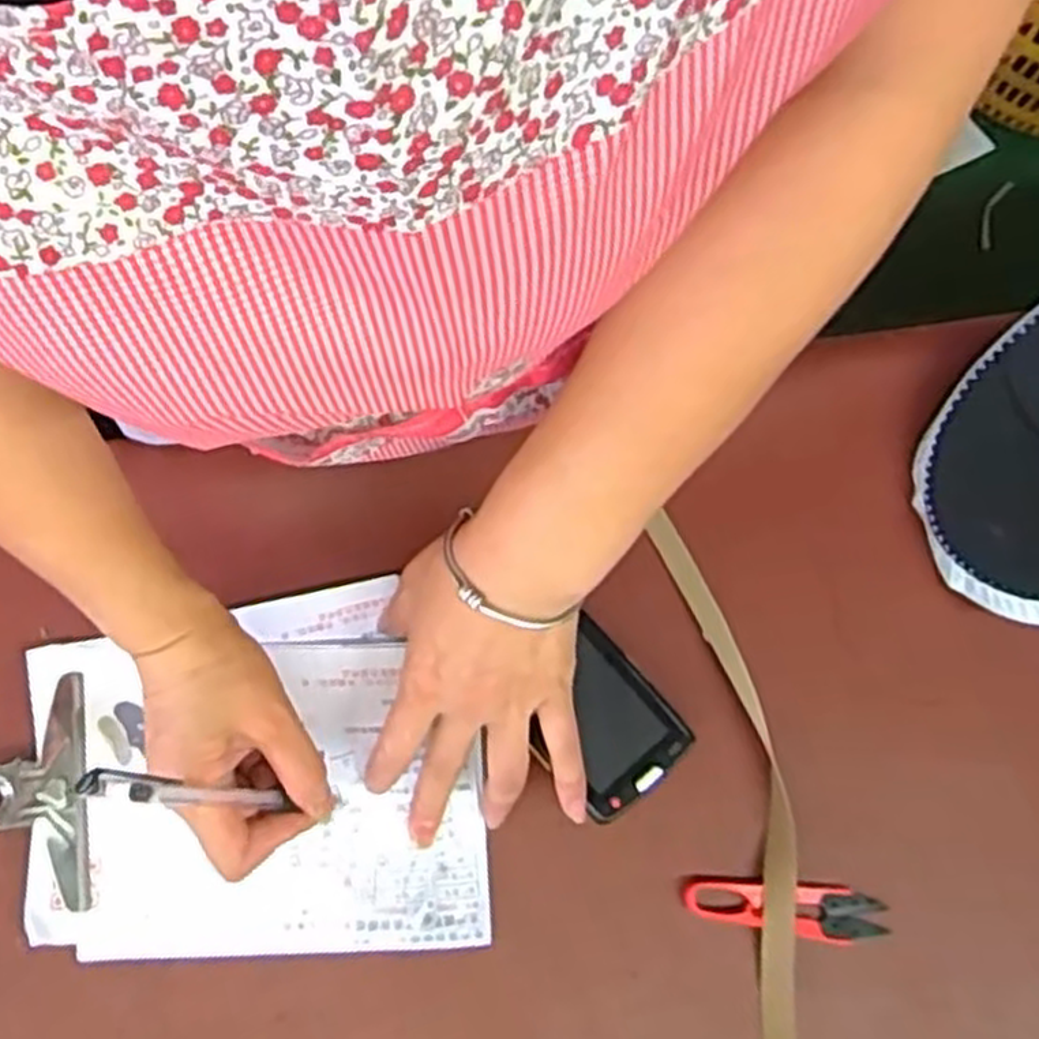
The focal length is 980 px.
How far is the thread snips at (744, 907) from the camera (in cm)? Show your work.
Edge pixels: (679, 897), (889, 927)
Actual size ≈ 10.8 cm
Size in pixels = √((889 - 679)² + (927 - 897)²) = 212 px
Distance from the camera = focal length · actual size / size in pixels = 980 · 10.8 / 212 = 49.9 cm
